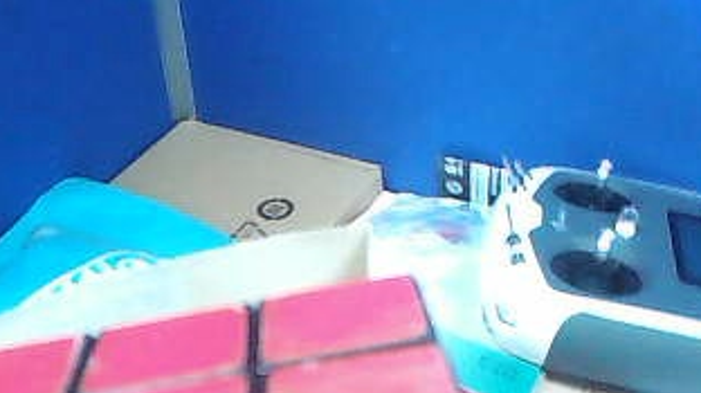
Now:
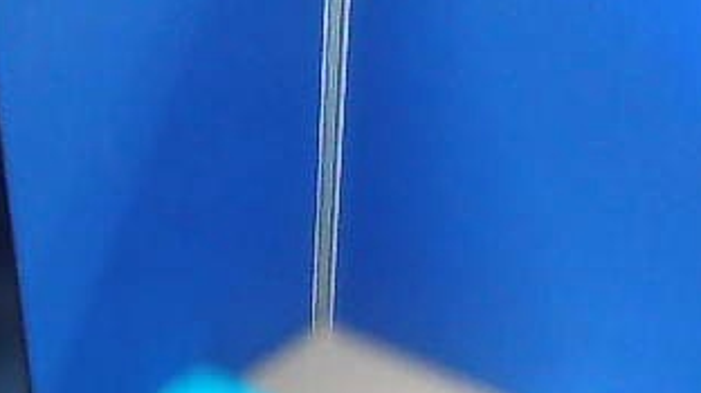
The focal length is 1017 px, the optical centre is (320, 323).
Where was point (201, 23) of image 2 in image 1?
out of view
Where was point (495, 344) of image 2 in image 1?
[346, 111]
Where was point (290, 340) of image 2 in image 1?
[156, 144]
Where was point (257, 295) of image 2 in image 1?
[109, 100]
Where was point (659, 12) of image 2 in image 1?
out of view
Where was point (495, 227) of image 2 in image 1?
out of view
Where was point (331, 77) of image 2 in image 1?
out of view
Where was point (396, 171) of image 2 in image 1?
out of view
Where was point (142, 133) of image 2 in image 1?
out of view
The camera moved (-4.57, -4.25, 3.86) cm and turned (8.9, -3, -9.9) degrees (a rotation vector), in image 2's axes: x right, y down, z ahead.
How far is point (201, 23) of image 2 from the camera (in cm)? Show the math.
Match in image 1: out of view, so can't triangulate
Depth ≈ 53.4 cm
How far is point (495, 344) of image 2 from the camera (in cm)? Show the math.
Match in image 1: (346, 111)
Lens distortion: small
With the camera's turn undone = (346, 111) rotated by (-8.9, 3, 9.9) degrees = (420, 283)
Parallax in x = 420 − 495 = -75 px
Pixels from centre = 420 − 320 = 100 px
Depth = (focal length × move right − pixels from centre × move ahead) / parallax = (1017 × (-4.57) − 100 × 3.86) / (-75) = (-4647.69 − 386) / (-75) = -5033.69 / (-75) = 67.1 cm
